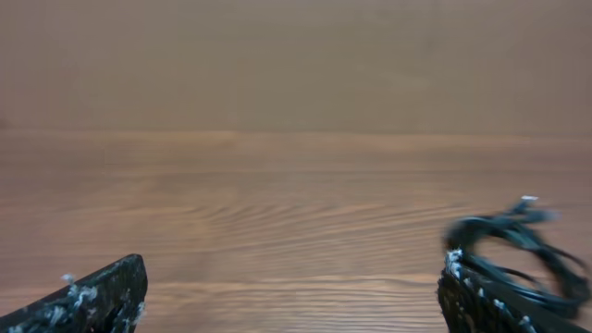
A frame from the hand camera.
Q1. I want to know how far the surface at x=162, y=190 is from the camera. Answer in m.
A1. 0.425 metres

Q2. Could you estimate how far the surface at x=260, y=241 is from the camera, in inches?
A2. 13.6 inches

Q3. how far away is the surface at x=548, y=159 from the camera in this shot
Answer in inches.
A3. 21.9 inches

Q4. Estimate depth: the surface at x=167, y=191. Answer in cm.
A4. 42.1 centimetres

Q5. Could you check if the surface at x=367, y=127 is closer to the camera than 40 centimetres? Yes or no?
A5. no

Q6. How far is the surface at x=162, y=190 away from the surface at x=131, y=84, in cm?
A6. 26.1 centimetres

